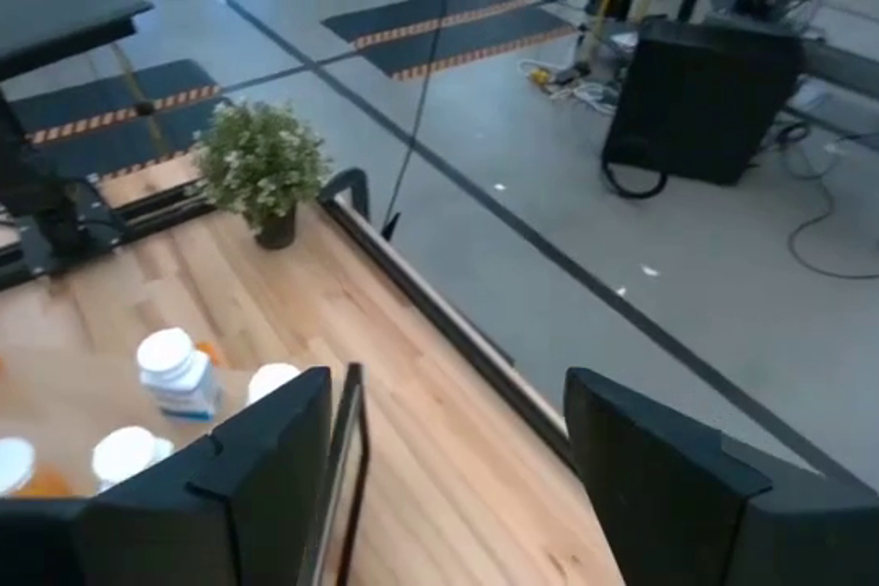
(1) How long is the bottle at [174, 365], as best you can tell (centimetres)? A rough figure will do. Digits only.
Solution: 8
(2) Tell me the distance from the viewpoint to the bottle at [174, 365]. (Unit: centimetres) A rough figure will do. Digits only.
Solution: 40
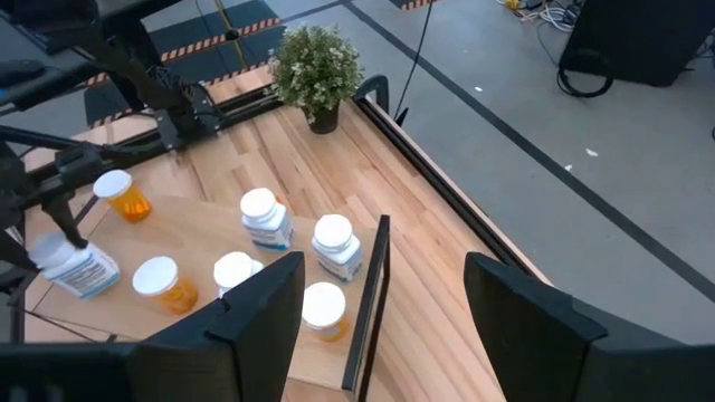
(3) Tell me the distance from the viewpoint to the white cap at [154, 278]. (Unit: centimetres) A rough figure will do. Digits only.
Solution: 38
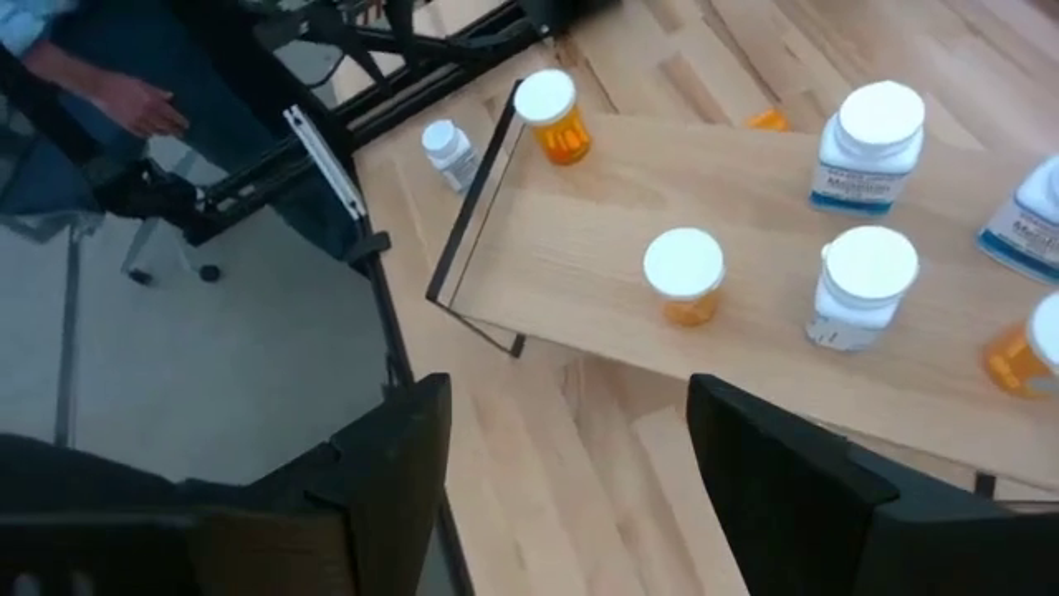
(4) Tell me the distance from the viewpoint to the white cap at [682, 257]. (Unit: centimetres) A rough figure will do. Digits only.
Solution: 31
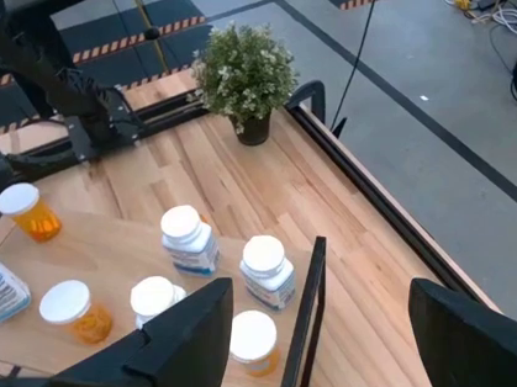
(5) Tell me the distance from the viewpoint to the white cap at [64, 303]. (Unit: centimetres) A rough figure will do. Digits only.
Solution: 38
